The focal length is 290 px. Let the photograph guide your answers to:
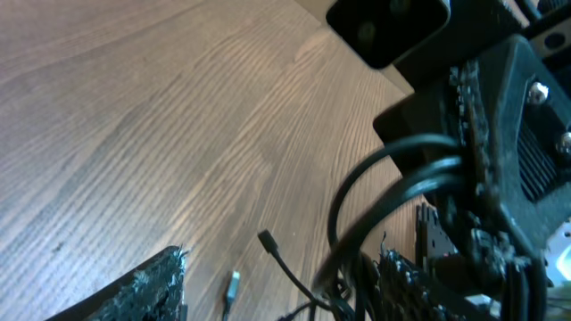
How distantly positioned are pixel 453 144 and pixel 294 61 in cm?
56.8

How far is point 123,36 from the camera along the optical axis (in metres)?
0.410

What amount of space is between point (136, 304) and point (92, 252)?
24.8 cm

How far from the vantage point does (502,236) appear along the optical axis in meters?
0.074

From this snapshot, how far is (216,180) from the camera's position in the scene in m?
0.371

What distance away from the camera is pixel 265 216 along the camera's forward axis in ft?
1.251

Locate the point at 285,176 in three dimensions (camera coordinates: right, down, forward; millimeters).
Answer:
(-2, 24, 435)

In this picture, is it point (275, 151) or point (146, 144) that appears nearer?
point (146, 144)

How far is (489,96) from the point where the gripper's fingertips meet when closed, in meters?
0.088

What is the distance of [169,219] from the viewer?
1.030 feet

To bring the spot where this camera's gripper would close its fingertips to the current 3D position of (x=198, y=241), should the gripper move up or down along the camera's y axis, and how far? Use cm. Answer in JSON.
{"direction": "down", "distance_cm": 5.5}

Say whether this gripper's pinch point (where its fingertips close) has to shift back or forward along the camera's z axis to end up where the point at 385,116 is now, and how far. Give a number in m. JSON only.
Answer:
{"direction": "forward", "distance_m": 0.055}

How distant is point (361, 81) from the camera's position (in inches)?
29.07

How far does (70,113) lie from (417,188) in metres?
0.366

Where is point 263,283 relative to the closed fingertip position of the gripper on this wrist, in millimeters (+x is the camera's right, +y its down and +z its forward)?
(-25, 108, 237)

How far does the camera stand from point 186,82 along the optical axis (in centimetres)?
42.8

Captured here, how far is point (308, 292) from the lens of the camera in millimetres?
357

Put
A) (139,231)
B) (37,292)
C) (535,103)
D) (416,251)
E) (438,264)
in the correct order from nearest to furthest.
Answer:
(535,103) → (37,292) → (139,231) → (438,264) → (416,251)

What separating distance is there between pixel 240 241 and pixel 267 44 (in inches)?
16.62

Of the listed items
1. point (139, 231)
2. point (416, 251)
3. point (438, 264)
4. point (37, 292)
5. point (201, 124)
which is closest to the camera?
point (37, 292)

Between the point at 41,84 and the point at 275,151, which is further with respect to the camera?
the point at 275,151

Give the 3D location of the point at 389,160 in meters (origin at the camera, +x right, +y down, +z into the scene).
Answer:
(0.218, -0.002, 0.614)

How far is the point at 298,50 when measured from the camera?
65.3cm

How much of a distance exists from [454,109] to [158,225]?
0.957ft

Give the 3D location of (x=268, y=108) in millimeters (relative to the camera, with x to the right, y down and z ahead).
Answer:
(-30, -90, 496)

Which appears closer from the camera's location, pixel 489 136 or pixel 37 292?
pixel 489 136

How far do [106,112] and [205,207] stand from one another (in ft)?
0.527
